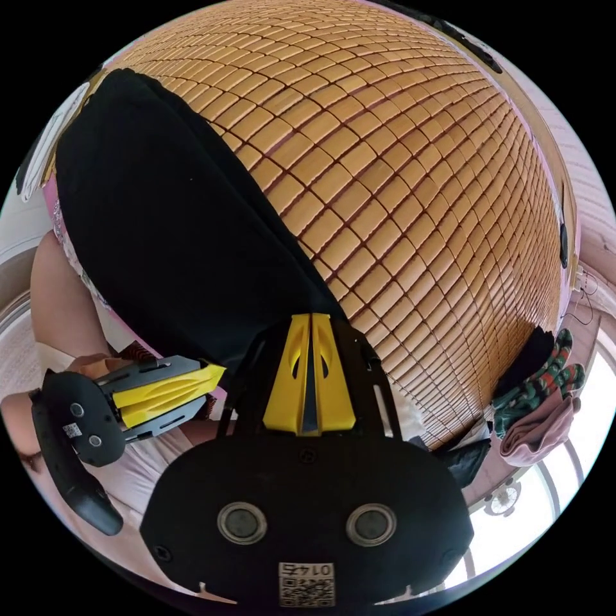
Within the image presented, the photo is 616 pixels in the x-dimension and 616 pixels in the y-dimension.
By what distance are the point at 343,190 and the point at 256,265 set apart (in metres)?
0.094

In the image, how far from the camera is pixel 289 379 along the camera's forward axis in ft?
0.241

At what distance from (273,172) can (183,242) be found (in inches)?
3.64

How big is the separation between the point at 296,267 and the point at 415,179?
0.143 meters

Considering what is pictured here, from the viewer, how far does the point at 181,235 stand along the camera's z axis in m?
0.119

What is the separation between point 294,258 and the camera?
138 millimetres

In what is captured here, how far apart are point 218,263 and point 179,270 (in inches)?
1.54

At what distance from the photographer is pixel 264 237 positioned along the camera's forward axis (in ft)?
0.421

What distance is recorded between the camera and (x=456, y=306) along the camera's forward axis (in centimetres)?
17.1

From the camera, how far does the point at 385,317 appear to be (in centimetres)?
16.8

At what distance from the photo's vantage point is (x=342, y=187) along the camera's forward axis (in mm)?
123

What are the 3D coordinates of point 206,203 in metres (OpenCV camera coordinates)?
(-0.080, -0.087, 0.112)

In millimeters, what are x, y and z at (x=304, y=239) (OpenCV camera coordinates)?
(-3, -60, 136)

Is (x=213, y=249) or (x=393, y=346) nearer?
(x=213, y=249)

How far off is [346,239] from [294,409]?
0.427 feet

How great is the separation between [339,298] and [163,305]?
16.8 centimetres

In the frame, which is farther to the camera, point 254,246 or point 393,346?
point 393,346

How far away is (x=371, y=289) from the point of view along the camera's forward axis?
0.513 feet

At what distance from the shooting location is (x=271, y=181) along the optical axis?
115 millimetres

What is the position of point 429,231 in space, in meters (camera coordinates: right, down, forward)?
(0.119, -0.081, 0.140)
